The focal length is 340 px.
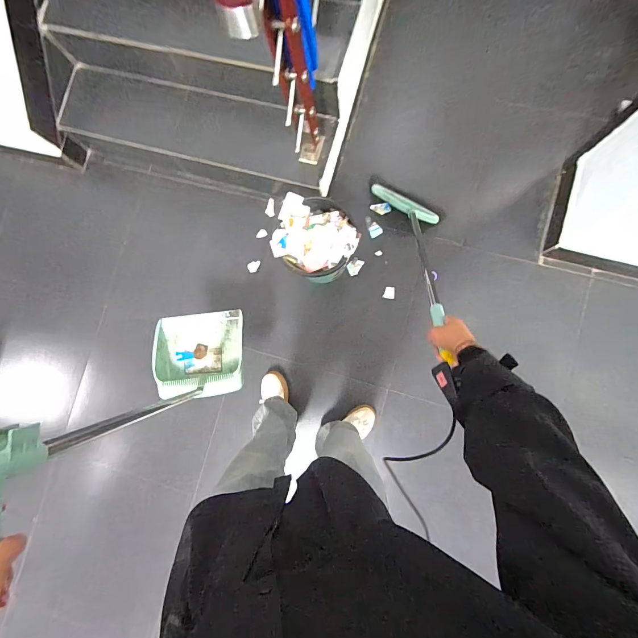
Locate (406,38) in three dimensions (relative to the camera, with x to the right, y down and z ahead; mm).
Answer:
(372, -1193, 1456)

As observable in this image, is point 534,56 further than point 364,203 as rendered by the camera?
Yes

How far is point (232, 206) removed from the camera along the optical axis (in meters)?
1.451

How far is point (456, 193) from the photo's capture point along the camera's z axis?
1.448 metres

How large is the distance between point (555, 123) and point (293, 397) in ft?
5.509

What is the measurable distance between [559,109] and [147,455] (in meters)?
2.377

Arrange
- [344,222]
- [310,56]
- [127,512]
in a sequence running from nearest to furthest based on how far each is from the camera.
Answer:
[310,56] < [344,222] < [127,512]

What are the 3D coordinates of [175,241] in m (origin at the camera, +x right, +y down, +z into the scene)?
(-0.635, -0.345, 1.518)

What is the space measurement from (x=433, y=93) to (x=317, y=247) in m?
1.070

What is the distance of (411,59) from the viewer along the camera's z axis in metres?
1.502

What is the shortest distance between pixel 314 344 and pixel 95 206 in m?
1.208

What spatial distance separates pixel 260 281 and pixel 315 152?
0.511 metres

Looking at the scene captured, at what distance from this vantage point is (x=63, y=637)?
1363 mm

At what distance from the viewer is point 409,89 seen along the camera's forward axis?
154.3cm

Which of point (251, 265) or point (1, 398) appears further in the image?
point (1, 398)

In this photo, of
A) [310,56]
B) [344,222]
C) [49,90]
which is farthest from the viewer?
[49,90]

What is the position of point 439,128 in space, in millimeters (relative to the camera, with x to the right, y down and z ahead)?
(530, -839, 1507)

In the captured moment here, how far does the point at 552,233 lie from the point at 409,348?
2.437 ft

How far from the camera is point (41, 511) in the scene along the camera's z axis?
139.3 cm

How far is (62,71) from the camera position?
1282 millimetres

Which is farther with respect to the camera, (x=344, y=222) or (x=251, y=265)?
(x=251, y=265)

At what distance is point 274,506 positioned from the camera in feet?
1.634

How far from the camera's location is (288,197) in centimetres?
108.4
